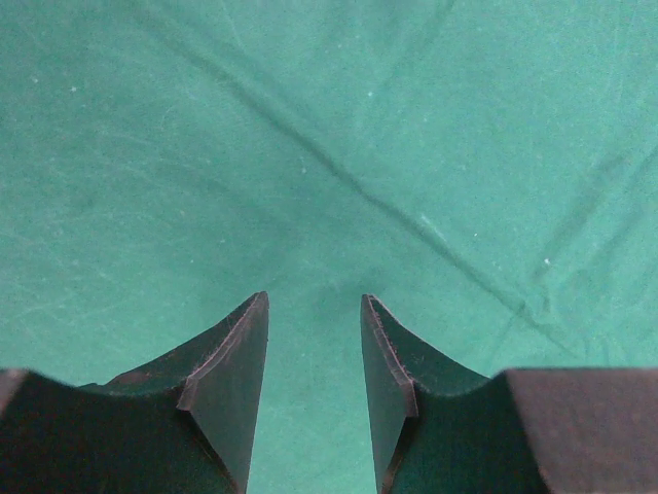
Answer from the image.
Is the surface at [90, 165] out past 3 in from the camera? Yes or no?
Yes.
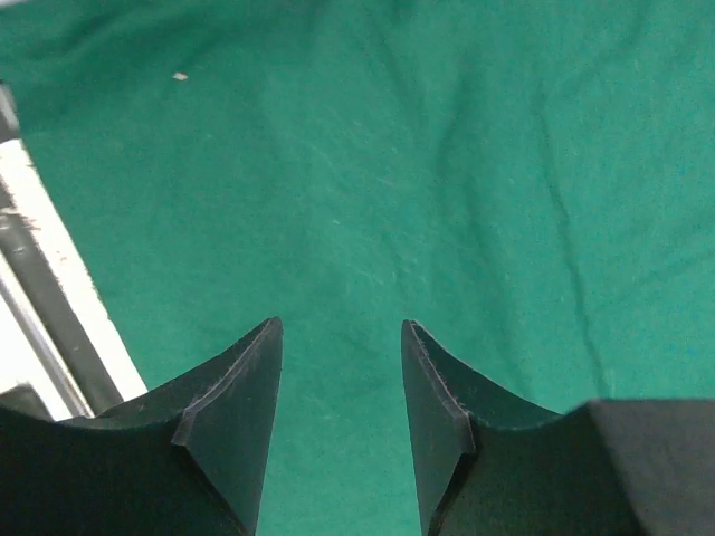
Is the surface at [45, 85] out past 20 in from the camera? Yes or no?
No.
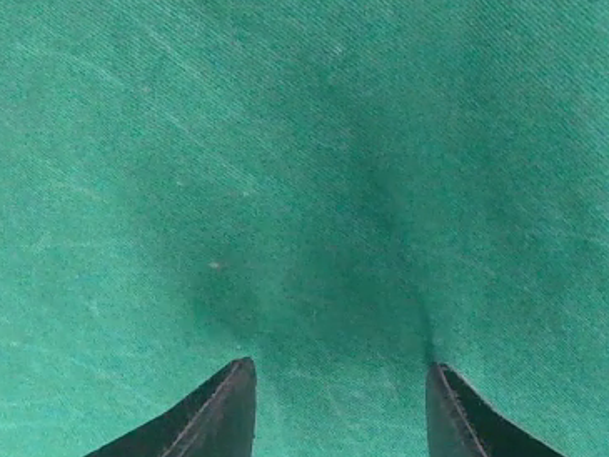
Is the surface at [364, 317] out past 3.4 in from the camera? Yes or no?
Yes.
